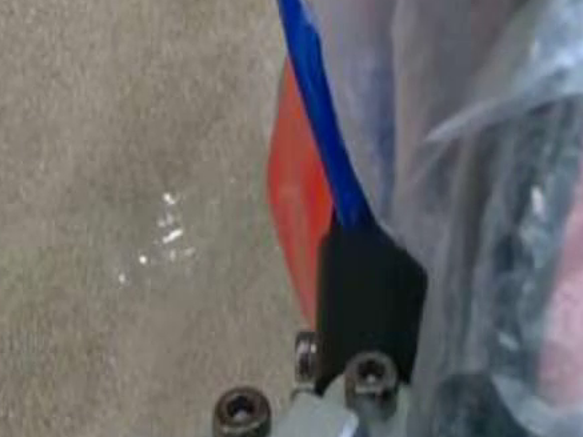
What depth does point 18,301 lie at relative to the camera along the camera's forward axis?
0.414 m

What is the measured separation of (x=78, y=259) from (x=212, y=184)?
93 mm

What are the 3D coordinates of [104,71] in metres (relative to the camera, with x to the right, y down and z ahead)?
(-0.122, -0.073, 0.439)

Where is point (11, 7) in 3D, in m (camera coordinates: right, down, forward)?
(-0.179, -0.102, 0.431)

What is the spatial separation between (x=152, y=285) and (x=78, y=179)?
7.0cm

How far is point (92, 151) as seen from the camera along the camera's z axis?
1.417 ft

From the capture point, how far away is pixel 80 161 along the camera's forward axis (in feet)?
1.408

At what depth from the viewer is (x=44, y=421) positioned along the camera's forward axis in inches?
16.17

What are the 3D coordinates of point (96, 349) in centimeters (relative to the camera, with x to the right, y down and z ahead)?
(-12.2, 6.2, 42.1)

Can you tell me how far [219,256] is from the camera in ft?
1.449

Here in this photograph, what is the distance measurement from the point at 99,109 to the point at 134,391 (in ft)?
0.455

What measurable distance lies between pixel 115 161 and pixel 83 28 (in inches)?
2.76

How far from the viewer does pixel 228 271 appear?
442 mm

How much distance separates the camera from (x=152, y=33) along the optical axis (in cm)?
44.9

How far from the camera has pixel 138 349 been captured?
42.6 centimetres

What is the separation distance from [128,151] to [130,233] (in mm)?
41

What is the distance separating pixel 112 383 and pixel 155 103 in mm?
140

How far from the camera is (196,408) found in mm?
429
